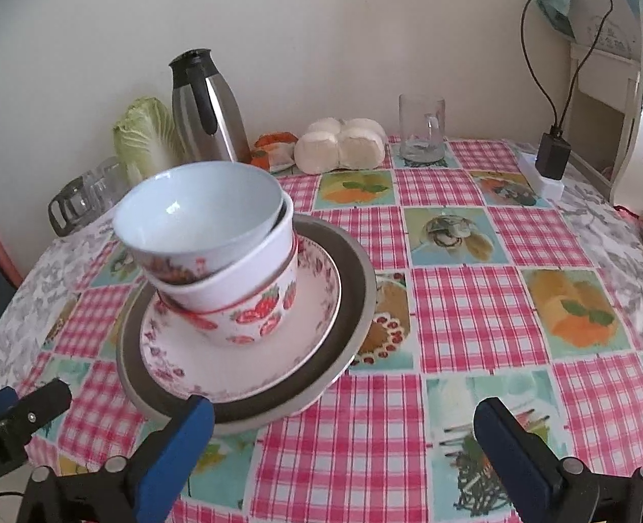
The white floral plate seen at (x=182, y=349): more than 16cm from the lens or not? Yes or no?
yes
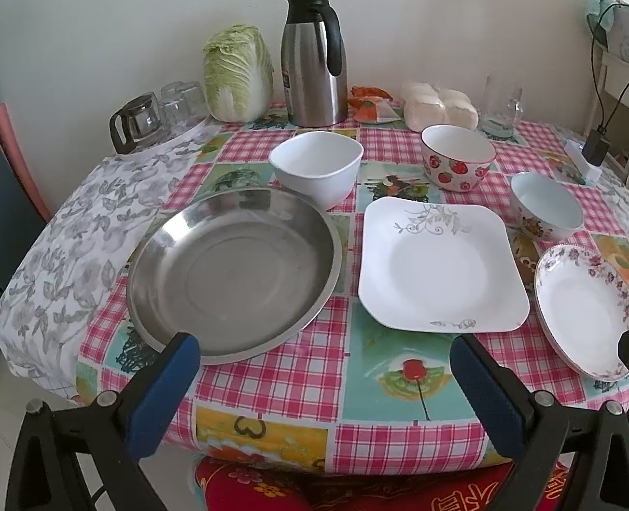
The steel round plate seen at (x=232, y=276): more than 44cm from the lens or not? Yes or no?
no
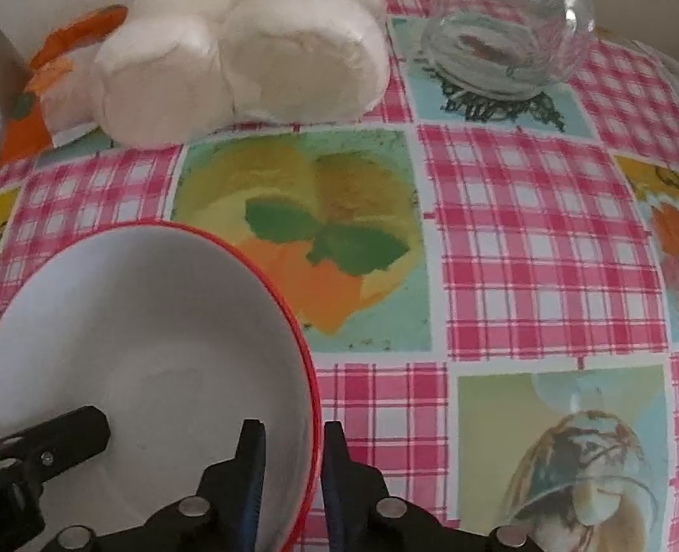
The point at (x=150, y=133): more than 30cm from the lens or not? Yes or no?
no
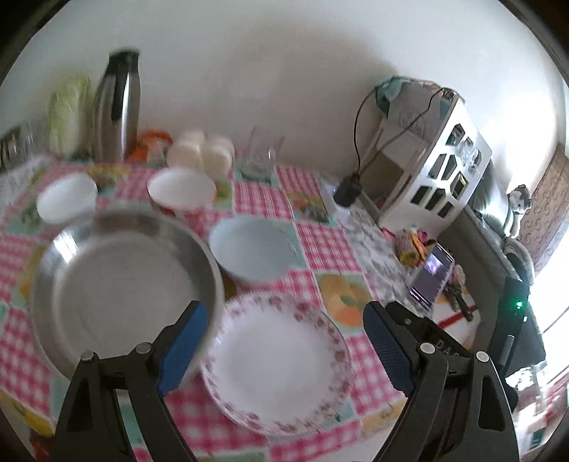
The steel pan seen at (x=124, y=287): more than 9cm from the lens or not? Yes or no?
yes
